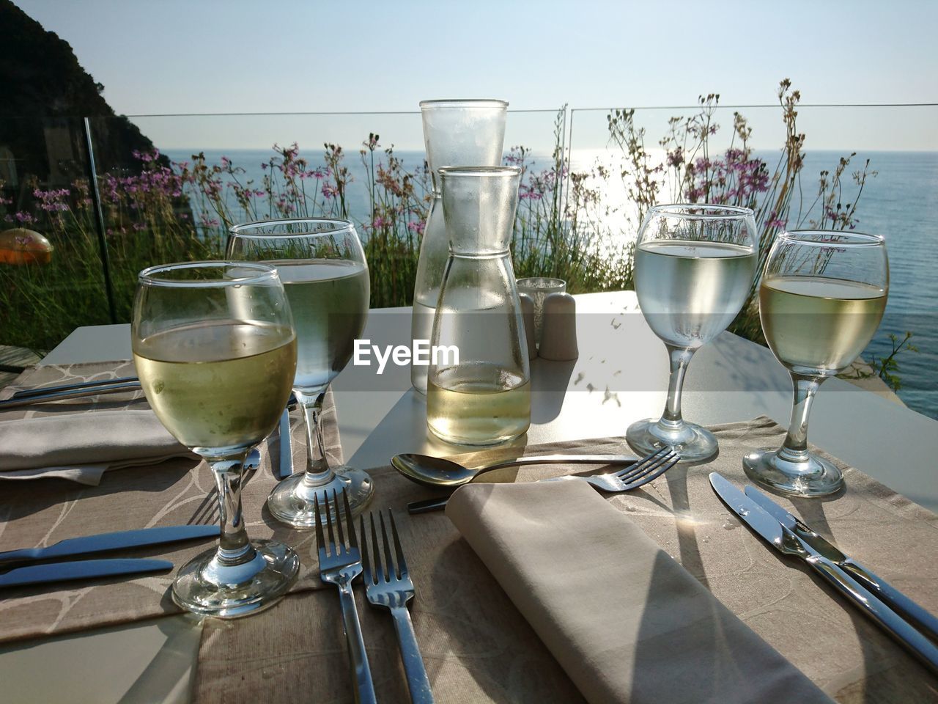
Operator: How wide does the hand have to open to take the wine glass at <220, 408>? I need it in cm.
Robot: 6.5 cm
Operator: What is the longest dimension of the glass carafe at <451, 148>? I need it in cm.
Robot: 20.9 cm
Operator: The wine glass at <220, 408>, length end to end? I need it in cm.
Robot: 17.4 cm
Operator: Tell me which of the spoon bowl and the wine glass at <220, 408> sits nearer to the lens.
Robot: the wine glass
